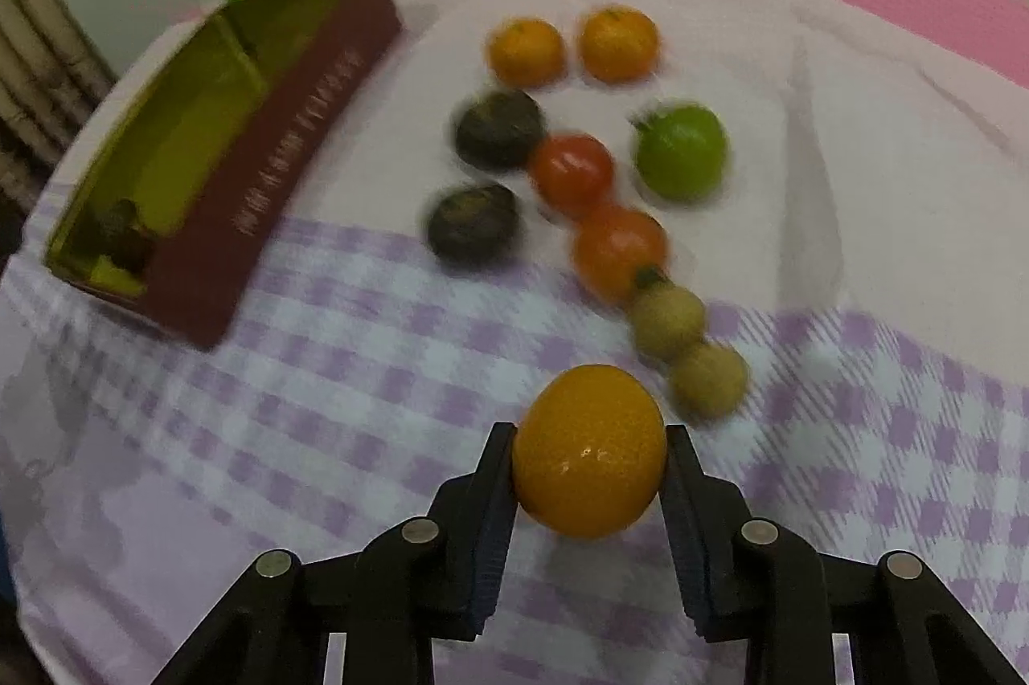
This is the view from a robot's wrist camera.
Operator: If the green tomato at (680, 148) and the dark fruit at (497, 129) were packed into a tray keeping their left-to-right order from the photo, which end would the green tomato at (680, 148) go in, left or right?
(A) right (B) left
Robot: (A) right
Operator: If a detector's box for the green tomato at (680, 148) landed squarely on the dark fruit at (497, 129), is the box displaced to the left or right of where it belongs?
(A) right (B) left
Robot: (B) left
